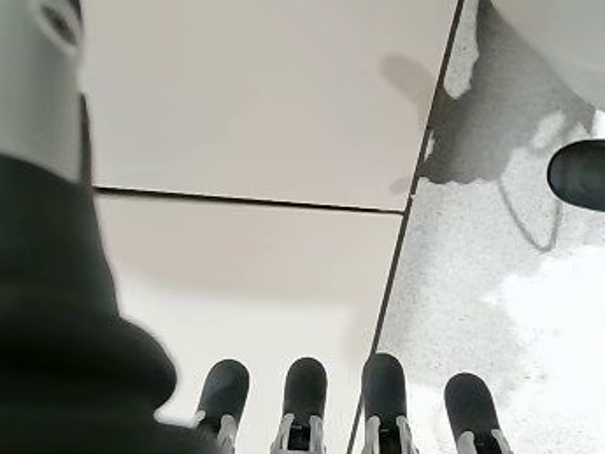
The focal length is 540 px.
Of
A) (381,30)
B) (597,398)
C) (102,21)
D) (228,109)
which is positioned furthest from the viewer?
(597,398)

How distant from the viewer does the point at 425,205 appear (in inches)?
24.29

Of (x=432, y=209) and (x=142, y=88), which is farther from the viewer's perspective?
(x=432, y=209)

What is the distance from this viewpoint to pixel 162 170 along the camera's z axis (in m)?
0.24

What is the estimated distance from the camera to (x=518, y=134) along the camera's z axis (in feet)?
1.91

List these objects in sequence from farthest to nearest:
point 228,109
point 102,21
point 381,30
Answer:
point 381,30
point 228,109
point 102,21

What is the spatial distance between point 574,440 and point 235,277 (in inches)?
17.80

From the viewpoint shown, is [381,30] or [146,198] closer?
[146,198]

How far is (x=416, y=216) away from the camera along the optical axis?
2.042 feet

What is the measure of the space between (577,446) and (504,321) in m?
0.15

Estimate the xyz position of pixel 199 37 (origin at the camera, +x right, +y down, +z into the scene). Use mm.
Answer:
(-43, -80, 244)

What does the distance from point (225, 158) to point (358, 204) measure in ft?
0.61

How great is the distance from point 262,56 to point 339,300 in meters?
0.23

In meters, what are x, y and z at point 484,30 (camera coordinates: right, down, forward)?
(0.192, -0.203, 0.590)

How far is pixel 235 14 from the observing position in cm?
26.1

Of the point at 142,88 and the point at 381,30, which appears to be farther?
the point at 381,30

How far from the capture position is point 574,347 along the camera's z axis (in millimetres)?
559

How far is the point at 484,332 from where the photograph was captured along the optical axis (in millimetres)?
595

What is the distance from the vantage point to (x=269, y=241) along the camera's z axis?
334mm

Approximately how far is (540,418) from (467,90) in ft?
1.19

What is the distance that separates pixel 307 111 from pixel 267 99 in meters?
0.04

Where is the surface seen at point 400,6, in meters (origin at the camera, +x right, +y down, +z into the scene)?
(0.074, -0.162, 0.421)

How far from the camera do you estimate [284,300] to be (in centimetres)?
36.8
